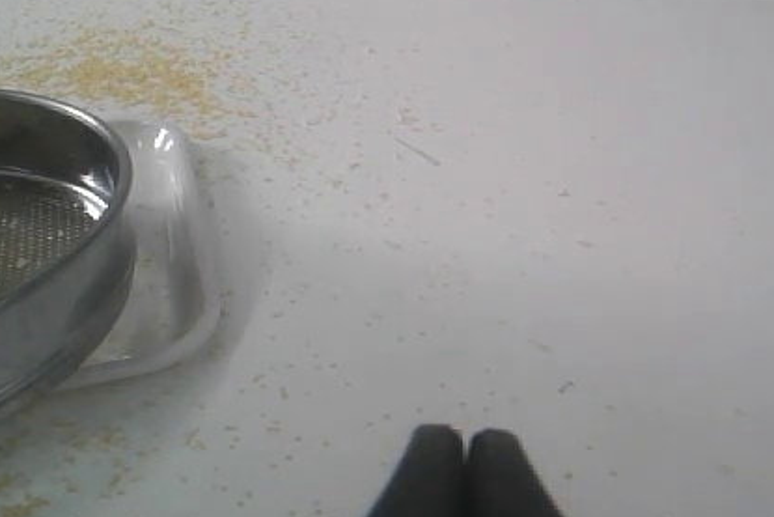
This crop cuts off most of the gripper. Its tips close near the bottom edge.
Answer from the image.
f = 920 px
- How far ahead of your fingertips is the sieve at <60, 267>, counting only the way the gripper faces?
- 7.5 in
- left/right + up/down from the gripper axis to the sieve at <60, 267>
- 5.3 in to the left / 1.7 in down
